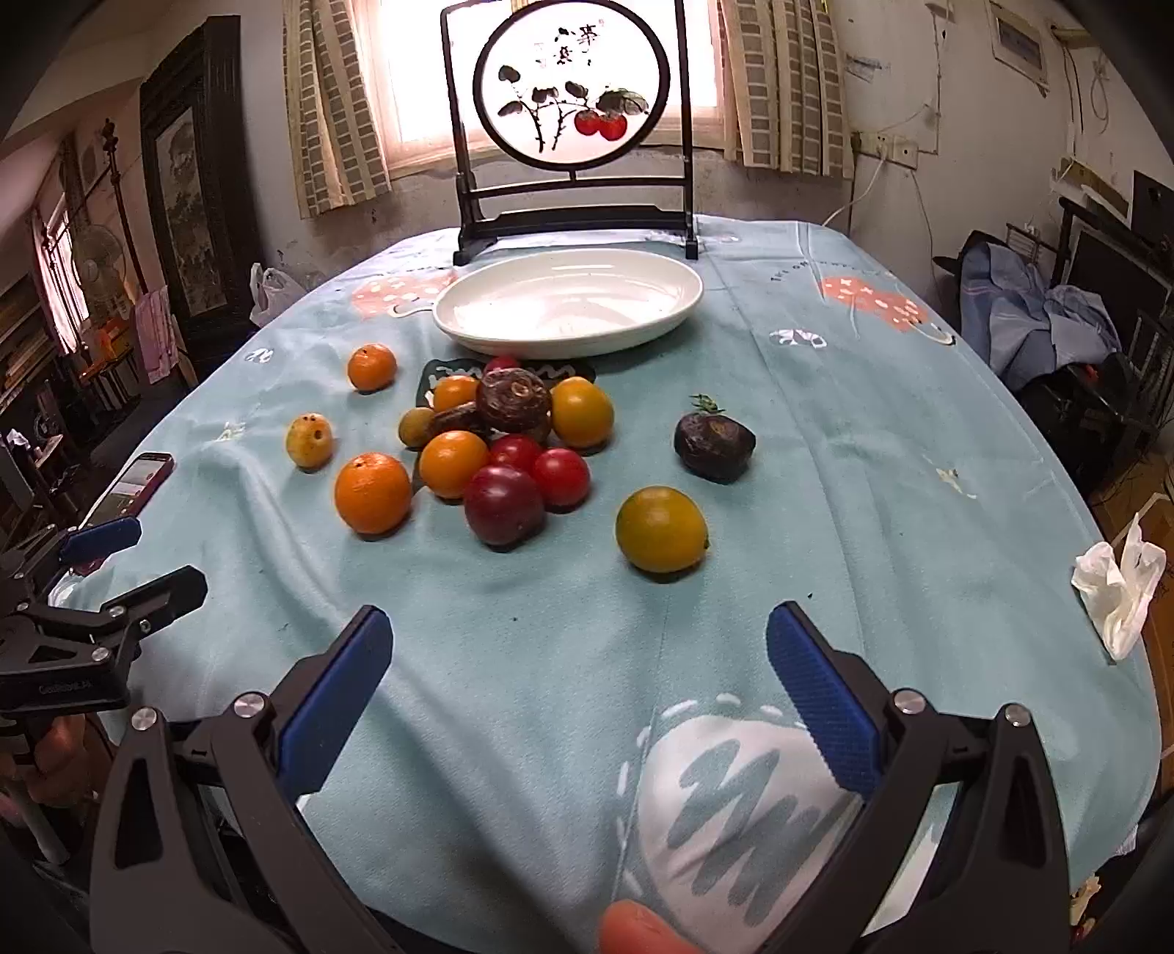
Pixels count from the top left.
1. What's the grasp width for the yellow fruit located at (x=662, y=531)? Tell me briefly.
Roughly 3.9cm.
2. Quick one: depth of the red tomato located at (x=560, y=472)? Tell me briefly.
It's roughly 22.8cm from the lens.
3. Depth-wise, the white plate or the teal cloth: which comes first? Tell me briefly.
The teal cloth, I think.
